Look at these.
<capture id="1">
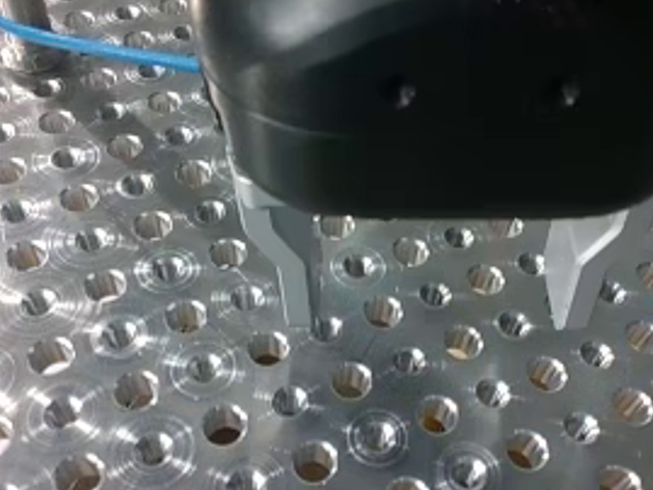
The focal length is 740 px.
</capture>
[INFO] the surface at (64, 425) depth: 152 mm
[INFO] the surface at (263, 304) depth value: 172 mm
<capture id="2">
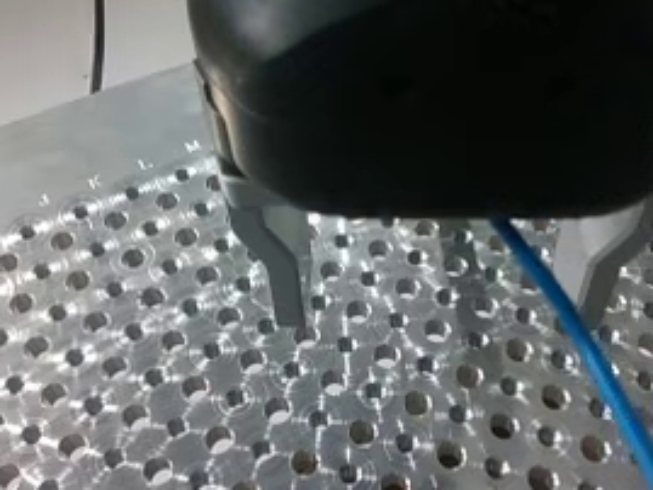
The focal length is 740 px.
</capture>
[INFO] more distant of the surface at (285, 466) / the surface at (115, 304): The surface at (115, 304)
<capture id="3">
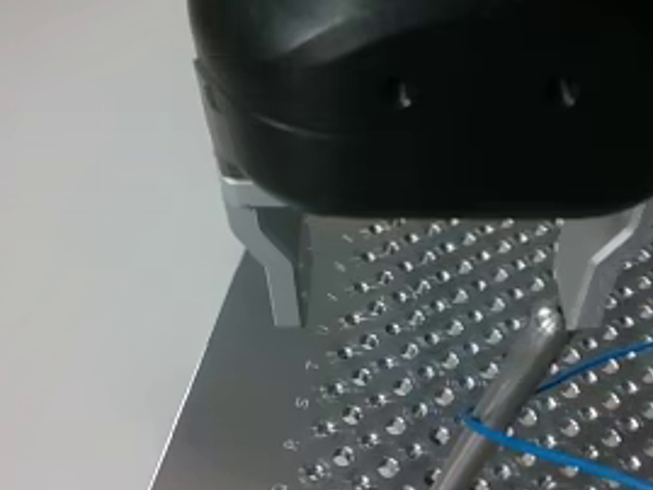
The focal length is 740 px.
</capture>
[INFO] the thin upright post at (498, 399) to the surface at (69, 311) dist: 217 mm
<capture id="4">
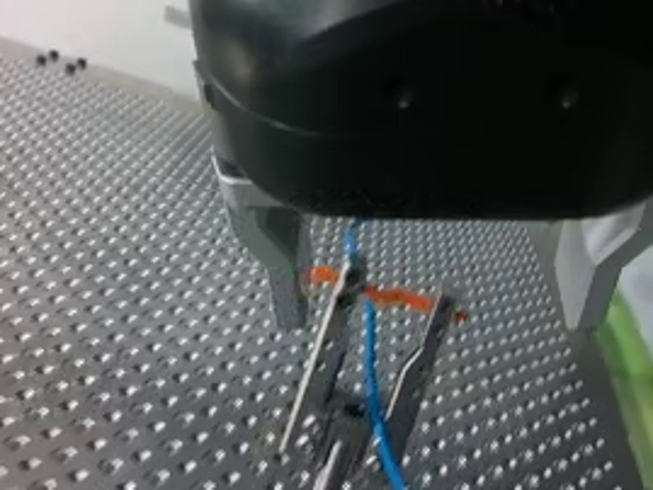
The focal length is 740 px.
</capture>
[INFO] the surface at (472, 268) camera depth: 605 mm
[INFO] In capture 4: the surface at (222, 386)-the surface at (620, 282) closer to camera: The surface at (222, 386)
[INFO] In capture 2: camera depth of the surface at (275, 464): 227 mm
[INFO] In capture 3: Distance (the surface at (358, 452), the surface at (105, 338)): 125 mm
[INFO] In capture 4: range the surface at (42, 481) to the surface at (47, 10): 936 mm
